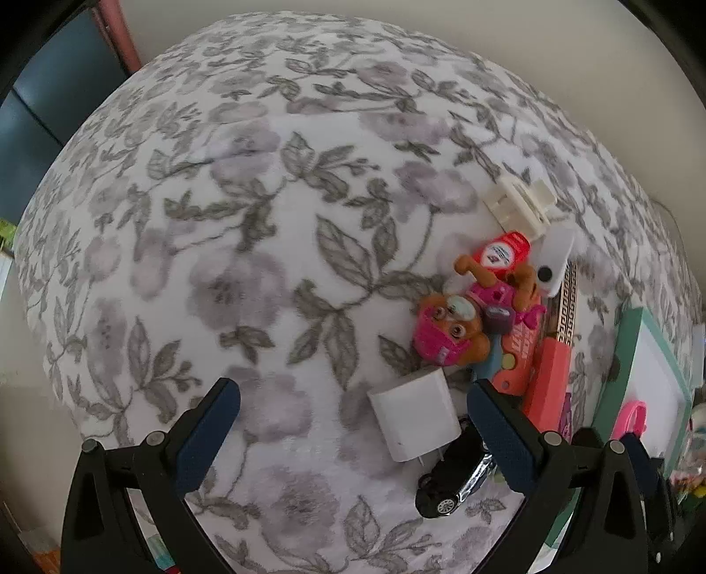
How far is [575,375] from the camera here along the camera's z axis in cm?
16.2

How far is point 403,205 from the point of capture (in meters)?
0.185

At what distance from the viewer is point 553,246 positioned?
0.131 m

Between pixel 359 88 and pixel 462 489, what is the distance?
0.348 meters

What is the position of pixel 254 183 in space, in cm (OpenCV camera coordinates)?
(-7.5, -9.3, 18.6)

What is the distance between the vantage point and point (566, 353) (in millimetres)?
124

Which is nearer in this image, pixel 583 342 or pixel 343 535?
pixel 343 535

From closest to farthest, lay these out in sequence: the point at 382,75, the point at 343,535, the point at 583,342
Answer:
1. the point at 343,535
2. the point at 583,342
3. the point at 382,75

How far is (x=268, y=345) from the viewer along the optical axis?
161 mm

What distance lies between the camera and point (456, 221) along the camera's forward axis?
184 millimetres

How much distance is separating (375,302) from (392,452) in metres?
0.091

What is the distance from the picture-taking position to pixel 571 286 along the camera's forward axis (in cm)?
16.2

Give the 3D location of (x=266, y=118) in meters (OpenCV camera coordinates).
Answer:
(-0.074, -0.161, 0.187)

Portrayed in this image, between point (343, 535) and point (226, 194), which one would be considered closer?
point (343, 535)

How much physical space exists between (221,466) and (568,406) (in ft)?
0.845

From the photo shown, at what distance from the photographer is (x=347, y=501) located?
14.1 centimetres

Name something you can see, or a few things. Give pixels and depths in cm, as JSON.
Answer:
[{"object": "white charger cube", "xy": [414, 415], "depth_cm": 13.1}, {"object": "pink toy dog", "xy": [449, 326], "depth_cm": 13.8}, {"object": "black toy car", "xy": [454, 485], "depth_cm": 12.3}, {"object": "floral bedspread", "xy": [247, 230], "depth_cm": 17.7}]

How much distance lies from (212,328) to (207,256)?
5.2cm
